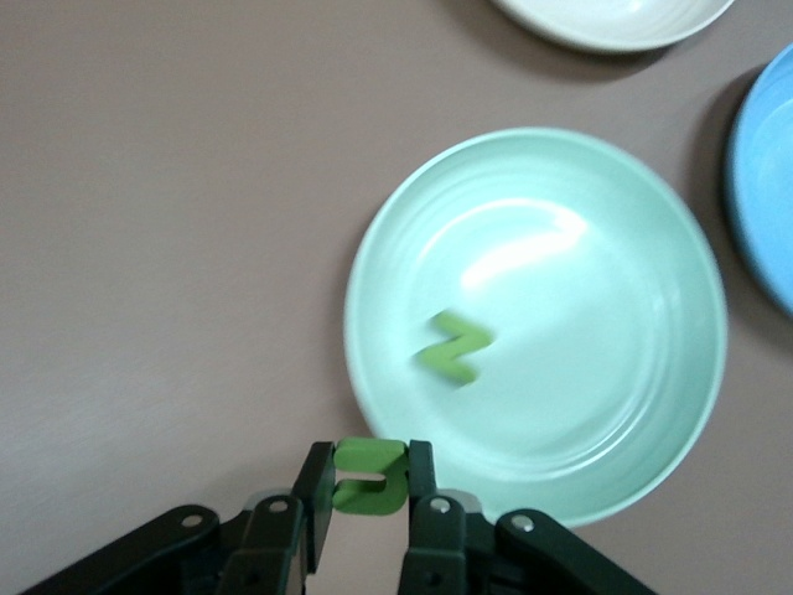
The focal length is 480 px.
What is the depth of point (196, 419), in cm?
23.6
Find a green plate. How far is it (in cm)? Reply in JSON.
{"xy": [533, 234], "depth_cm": 26.4}
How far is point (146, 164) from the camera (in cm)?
24.2
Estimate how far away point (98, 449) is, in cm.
22.9
